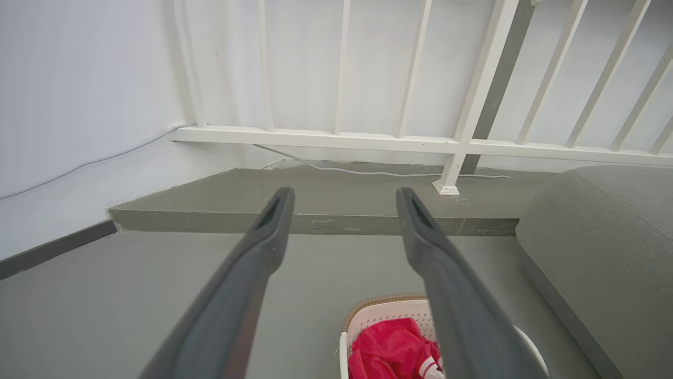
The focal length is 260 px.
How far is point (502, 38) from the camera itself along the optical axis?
640mm

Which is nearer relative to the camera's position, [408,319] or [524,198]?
[408,319]

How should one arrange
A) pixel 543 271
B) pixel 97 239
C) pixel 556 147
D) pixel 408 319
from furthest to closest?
pixel 556 147
pixel 97 239
pixel 543 271
pixel 408 319

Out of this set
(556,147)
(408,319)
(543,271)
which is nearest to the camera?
(408,319)

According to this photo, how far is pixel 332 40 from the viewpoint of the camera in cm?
84.4

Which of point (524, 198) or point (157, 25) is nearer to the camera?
point (157, 25)

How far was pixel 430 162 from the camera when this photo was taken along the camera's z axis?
1070mm

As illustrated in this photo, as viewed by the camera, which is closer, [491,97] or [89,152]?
[89,152]

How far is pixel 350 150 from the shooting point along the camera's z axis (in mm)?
1046

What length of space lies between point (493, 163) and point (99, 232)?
138.4cm

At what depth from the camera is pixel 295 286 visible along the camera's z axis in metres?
0.620

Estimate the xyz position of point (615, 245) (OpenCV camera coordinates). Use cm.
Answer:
(48.9, 11.4, 42.1)

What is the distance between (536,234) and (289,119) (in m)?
0.829

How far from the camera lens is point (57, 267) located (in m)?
0.596

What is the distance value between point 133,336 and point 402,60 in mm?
1045

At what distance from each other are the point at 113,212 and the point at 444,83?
114.2 centimetres

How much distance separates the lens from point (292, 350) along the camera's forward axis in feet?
1.628

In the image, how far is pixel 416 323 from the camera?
0.485 metres

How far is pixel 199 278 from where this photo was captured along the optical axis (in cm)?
61.5

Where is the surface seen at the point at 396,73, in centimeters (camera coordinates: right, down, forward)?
(21.4, -38.0, 91.3)

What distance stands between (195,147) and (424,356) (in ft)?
2.592

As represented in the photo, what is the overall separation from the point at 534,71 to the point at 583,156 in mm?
331

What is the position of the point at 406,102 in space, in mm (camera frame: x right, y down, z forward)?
(199, -220, 722)
